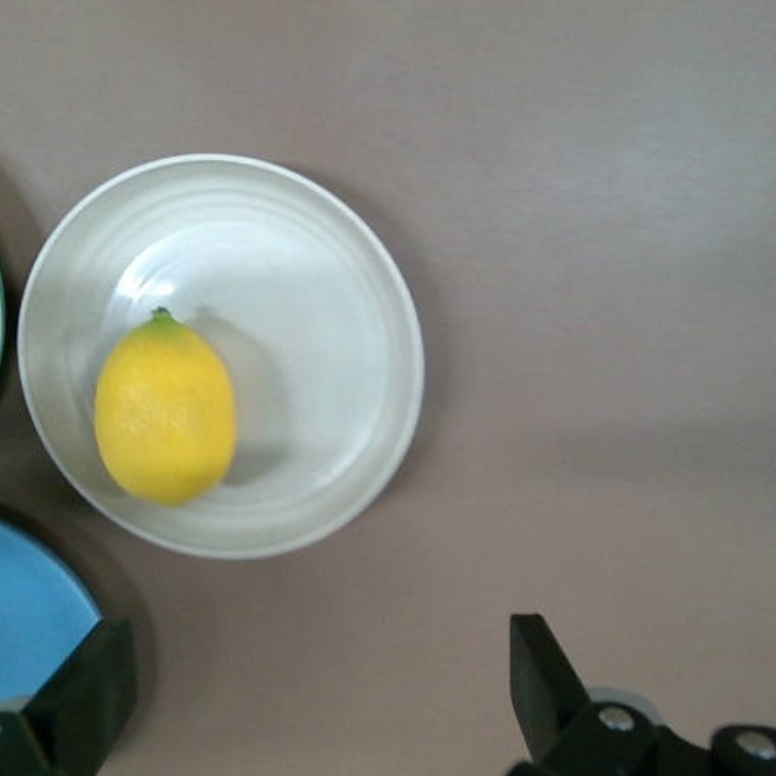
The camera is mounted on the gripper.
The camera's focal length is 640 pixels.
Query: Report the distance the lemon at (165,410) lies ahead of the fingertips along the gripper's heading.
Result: 11.3 cm
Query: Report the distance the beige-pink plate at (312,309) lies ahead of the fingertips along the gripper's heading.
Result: 16.2 cm
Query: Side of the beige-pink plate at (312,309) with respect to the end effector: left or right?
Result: Left
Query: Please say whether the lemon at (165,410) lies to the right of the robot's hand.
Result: No
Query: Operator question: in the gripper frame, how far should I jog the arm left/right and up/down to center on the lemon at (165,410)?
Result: Left 7.3 cm and up 3.9 cm
